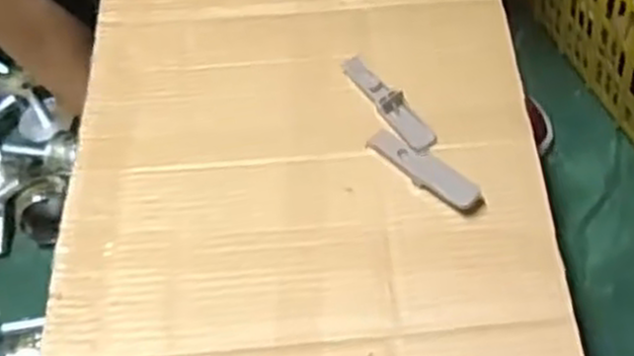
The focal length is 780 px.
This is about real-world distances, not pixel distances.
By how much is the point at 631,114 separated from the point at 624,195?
3.73 inches

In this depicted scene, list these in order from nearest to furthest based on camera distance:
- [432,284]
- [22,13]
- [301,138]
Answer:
[432,284] < [301,138] < [22,13]

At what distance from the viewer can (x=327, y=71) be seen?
63.1 centimetres

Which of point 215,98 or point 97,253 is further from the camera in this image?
point 215,98

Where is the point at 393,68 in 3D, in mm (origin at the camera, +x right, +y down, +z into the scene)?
(63, -90, 633)

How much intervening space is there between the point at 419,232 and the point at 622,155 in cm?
46.6

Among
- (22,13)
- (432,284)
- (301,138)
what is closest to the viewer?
(432,284)

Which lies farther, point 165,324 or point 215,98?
point 215,98

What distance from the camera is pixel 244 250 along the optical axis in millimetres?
556

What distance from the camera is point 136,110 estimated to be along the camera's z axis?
24.80 inches

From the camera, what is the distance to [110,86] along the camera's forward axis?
641 mm

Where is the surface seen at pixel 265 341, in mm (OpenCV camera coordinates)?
(-33, 106, 522)

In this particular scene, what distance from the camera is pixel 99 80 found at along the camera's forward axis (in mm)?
644

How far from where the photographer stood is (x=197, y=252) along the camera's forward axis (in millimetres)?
556

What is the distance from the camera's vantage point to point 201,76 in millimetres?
645

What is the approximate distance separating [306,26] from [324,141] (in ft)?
0.403

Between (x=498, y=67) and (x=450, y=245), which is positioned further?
(x=498, y=67)

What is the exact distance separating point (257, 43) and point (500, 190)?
9.46 inches

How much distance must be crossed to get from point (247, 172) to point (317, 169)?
0.170ft

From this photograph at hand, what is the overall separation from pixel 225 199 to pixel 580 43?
21.67 inches

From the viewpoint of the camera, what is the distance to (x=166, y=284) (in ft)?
1.799

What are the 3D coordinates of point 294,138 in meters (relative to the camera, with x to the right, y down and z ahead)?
(-0.016, -0.030, 0.597)

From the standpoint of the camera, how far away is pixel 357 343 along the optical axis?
515 mm
